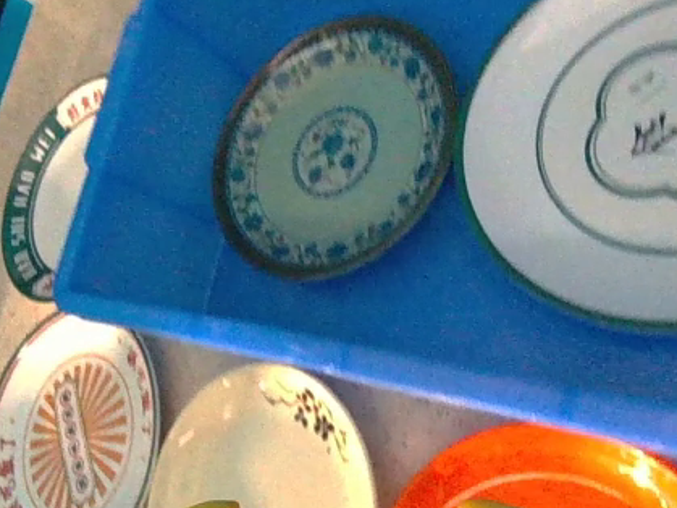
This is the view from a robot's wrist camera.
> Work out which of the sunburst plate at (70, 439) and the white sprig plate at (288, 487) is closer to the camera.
That's the white sprig plate.
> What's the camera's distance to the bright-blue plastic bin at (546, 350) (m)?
0.269 m or so.
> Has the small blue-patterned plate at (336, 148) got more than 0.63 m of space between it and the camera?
no
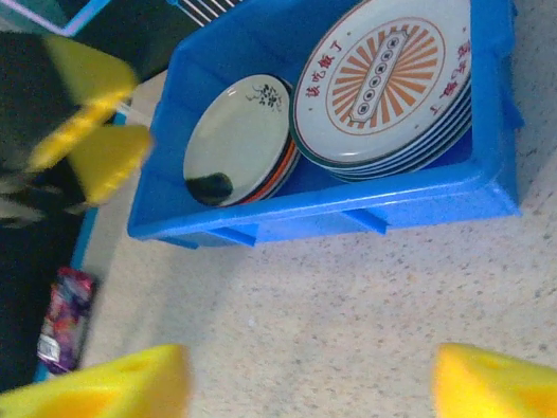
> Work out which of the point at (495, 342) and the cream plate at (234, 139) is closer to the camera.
That's the point at (495, 342).
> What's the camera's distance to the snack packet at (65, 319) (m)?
0.623 m or so.
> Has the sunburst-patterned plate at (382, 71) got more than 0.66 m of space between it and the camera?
no
